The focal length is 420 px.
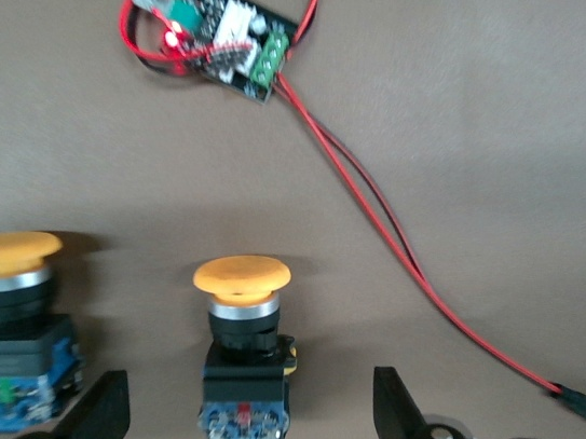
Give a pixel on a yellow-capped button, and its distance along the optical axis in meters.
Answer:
(241,356), 0.167 meters

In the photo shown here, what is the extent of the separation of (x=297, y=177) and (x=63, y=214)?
10.4 centimetres

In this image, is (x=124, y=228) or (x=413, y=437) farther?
(x=124, y=228)

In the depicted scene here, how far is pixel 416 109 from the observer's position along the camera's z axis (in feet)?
0.596

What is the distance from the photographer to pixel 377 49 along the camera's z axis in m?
0.178

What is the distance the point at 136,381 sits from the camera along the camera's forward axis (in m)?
0.191

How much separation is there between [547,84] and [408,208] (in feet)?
0.261

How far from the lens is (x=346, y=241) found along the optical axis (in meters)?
0.187

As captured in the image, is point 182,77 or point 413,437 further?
point 182,77

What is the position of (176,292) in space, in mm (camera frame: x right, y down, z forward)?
(-53, 33, 187)

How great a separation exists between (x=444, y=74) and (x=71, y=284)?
0.188 meters

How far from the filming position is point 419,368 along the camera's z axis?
0.639ft

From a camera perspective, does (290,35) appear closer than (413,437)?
No

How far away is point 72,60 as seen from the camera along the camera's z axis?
0.566 ft

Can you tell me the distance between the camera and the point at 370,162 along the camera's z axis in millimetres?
183

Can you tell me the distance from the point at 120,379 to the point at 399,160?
141 mm

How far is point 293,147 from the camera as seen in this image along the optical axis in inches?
7.13

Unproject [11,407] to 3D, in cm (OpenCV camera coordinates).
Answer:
(-11.4, 7.6, 16.4)
